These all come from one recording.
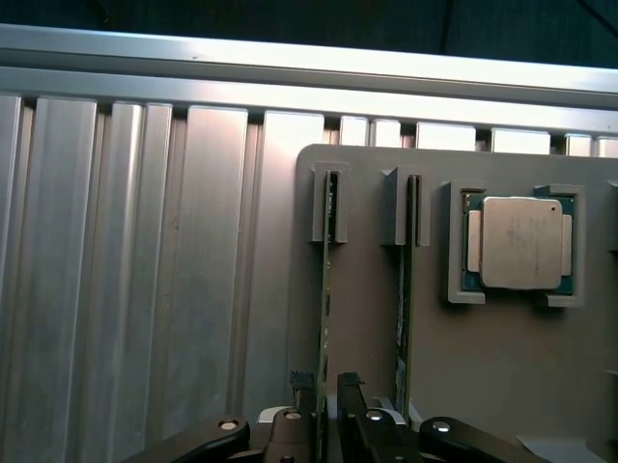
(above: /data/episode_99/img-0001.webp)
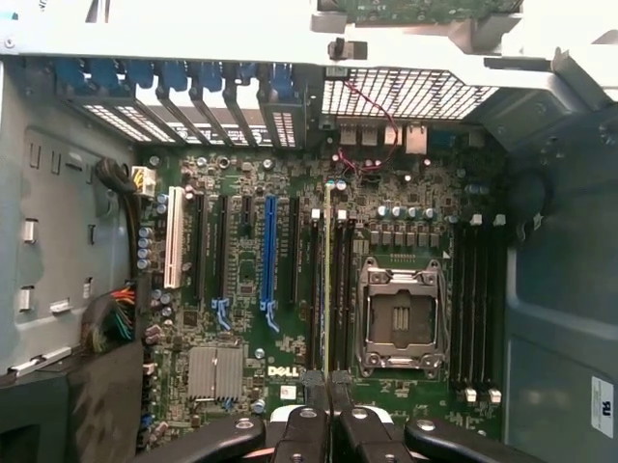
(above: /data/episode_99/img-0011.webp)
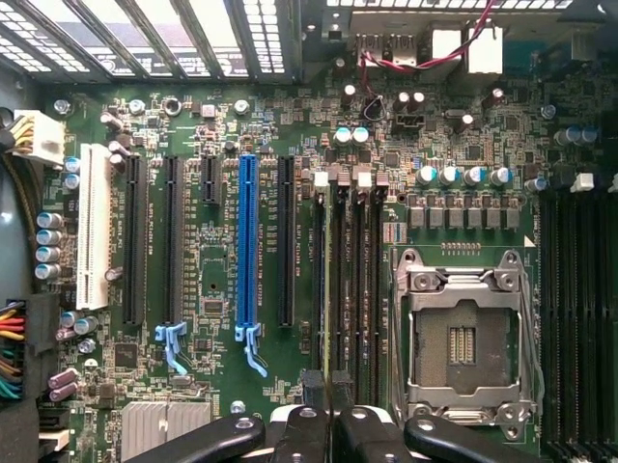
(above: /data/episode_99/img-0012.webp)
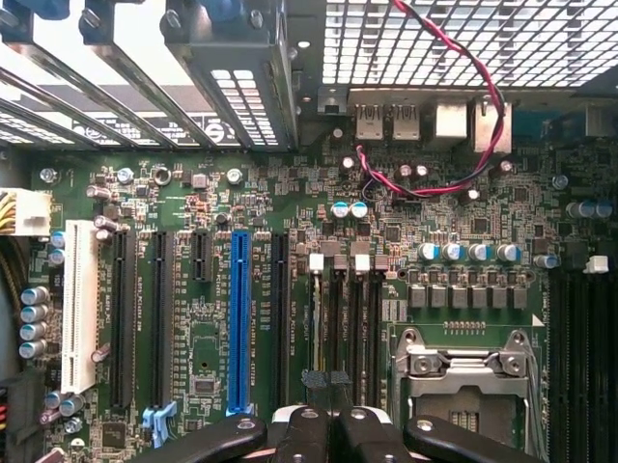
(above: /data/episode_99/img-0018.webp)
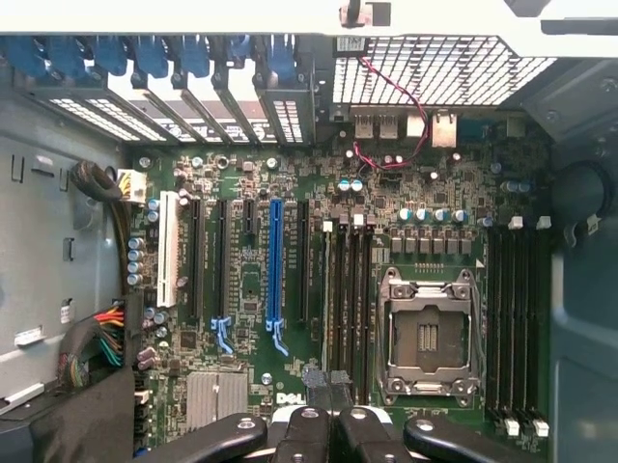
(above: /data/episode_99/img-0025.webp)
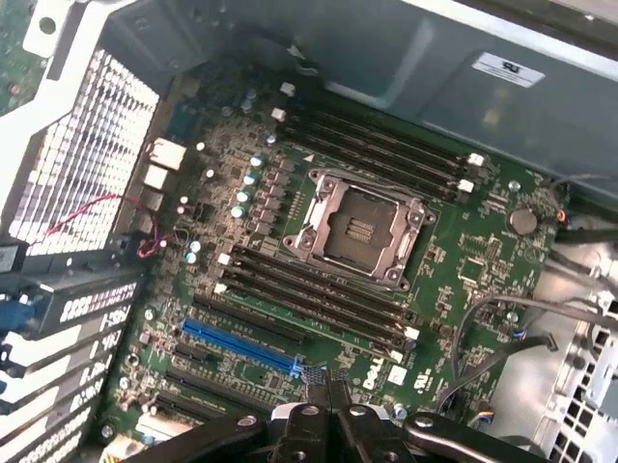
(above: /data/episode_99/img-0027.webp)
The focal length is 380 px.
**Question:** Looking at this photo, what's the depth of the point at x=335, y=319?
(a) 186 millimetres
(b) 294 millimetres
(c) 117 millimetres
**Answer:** b

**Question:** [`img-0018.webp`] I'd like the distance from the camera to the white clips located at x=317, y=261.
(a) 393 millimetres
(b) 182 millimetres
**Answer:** b

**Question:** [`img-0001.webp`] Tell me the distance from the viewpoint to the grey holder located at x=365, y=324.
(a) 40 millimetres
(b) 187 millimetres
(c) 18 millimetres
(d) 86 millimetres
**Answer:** b

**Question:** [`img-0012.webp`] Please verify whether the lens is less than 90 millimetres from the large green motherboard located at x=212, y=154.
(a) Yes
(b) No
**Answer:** b

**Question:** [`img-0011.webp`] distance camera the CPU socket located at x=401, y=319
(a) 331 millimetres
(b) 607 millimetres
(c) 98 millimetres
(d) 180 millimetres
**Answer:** a

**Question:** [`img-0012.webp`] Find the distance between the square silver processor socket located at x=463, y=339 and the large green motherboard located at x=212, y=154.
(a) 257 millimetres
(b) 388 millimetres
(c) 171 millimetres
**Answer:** c

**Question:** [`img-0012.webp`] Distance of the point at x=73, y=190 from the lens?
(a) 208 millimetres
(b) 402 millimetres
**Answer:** a

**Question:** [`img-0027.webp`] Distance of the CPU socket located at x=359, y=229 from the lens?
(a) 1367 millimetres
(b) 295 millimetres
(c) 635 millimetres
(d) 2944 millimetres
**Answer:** b

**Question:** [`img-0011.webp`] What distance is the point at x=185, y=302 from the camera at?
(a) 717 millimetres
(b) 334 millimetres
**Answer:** b

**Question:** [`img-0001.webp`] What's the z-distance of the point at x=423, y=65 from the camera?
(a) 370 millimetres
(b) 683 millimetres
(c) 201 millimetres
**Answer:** c

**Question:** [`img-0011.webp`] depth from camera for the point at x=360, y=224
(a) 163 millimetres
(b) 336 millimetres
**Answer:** b

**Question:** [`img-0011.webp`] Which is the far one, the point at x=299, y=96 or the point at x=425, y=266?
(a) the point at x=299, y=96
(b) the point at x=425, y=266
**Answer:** b

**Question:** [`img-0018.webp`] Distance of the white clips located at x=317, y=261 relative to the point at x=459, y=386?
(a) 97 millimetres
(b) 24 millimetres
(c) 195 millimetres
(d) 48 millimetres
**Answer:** a

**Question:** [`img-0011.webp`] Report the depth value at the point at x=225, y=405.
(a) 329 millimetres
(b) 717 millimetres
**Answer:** a

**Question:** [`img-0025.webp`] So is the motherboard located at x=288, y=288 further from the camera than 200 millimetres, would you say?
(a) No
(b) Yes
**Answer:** b

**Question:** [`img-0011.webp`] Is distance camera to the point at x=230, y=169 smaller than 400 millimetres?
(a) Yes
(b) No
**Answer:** a

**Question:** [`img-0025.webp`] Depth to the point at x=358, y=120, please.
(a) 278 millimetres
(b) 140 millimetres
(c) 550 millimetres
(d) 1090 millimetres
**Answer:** a

